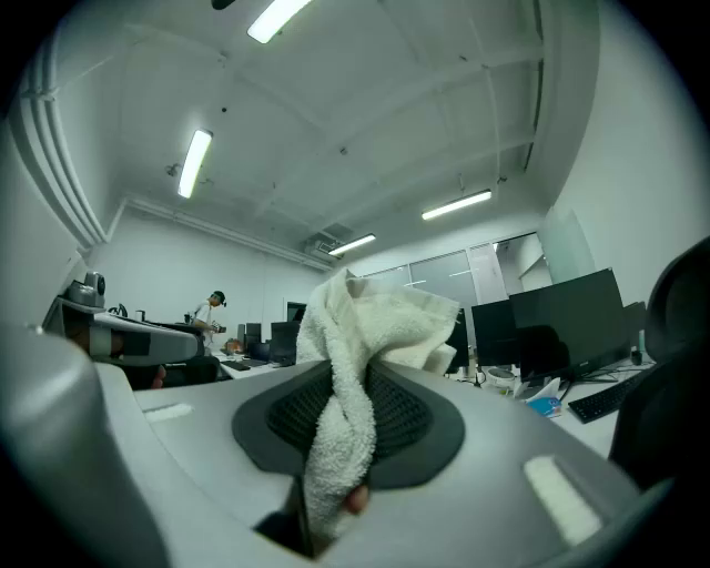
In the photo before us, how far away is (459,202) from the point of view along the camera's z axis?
5.479 feet

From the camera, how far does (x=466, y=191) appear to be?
2.06m

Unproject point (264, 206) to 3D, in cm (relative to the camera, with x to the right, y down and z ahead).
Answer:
(-126.7, -101.1, 206.4)

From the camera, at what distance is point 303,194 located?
7.076ft

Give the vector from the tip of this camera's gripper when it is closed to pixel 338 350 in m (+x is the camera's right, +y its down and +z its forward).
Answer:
(-0.004, -0.007, -0.004)

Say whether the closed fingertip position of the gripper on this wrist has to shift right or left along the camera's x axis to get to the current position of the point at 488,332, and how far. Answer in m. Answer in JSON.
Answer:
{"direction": "right", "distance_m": 0.651}

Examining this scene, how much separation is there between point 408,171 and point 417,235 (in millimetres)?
995

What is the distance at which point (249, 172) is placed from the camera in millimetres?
1600

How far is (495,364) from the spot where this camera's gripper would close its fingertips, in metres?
0.91

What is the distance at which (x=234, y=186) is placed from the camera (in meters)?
1.74

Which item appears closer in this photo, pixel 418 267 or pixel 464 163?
pixel 464 163

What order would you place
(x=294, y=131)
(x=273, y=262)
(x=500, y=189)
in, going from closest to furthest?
(x=294, y=131)
(x=500, y=189)
(x=273, y=262)

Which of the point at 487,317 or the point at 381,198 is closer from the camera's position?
the point at 487,317

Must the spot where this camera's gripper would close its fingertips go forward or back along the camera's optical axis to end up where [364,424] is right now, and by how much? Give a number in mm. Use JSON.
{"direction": "back", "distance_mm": 25}

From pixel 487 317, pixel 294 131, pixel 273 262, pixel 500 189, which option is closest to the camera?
pixel 487 317

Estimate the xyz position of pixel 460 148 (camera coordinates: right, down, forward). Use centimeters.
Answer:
(126.8, -157.4, 149.7)

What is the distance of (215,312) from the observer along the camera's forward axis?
74.23 inches

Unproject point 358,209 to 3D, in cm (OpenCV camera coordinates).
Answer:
(5.5, -105.3, 239.6)

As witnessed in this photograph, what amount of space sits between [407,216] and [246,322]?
3.07 metres

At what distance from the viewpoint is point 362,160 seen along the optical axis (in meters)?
1.75

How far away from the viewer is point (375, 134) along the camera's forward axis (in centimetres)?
143.8

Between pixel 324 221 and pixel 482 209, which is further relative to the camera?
pixel 324 221

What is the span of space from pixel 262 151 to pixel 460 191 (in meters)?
2.72

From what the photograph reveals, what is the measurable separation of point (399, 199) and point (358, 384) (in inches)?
109.27

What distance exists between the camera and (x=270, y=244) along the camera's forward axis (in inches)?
100.00

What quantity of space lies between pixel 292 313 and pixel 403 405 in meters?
3.40

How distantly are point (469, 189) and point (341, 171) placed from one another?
74.56 inches
